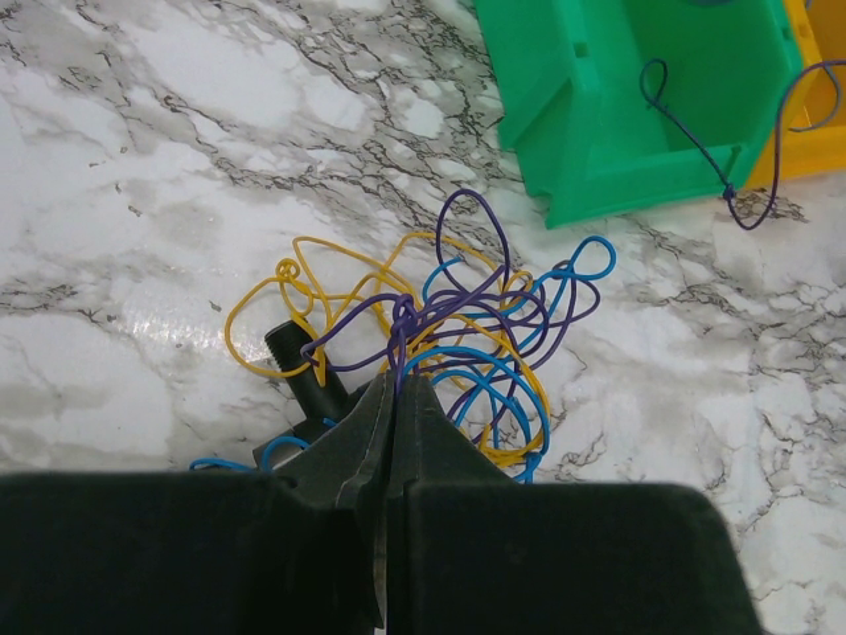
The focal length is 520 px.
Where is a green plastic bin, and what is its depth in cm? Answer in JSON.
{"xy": [559, 109], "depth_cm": 22.1}
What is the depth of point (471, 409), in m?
0.249
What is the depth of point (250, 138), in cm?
24.2
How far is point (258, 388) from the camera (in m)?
0.225
